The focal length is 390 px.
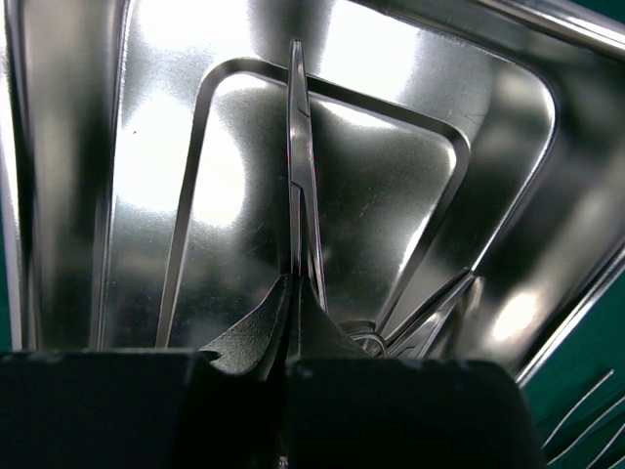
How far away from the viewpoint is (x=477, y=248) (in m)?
0.152

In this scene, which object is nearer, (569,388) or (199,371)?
(199,371)

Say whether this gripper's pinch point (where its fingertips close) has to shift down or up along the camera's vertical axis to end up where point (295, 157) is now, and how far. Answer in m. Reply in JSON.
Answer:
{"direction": "up", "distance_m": 0.044}

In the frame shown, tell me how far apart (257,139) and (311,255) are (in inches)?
1.86

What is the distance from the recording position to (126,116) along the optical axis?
12.1cm

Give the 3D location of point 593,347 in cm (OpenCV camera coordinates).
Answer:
(13.4, 5.1, 18.0)

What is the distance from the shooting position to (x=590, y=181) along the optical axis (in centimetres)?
11.9

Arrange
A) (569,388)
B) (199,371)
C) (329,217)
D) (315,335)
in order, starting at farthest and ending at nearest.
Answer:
(569,388)
(329,217)
(315,335)
(199,371)

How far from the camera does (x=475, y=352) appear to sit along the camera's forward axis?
6.47 inches

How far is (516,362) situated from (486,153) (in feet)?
0.236

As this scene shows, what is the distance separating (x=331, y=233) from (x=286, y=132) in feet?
0.135

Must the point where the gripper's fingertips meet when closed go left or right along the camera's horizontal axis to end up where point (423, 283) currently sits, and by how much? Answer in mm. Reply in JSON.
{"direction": "right", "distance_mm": 52}

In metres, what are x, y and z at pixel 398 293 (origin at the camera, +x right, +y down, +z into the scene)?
(0.037, 0.023, 0.161)

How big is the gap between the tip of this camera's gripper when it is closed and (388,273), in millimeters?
37

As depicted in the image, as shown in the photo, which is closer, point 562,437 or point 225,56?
point 225,56

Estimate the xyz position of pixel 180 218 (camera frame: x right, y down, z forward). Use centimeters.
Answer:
(-4.7, -0.7, 13.9)

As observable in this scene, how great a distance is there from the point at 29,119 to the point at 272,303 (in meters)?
0.074

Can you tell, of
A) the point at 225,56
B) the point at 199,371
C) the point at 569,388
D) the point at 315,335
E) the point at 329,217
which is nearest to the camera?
the point at 199,371

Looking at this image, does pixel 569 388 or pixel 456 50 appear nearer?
pixel 456 50

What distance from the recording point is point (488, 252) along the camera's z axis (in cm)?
15.2

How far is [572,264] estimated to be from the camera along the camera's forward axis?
11.7cm

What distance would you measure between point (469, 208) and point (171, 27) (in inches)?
4.57

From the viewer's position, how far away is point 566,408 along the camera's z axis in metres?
0.201

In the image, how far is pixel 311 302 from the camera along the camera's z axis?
0.363 feet

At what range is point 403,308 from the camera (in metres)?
0.165

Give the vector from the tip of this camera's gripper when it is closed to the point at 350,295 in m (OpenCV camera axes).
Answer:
(0.021, 0.006, 0.011)

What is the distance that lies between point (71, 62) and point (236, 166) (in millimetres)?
54
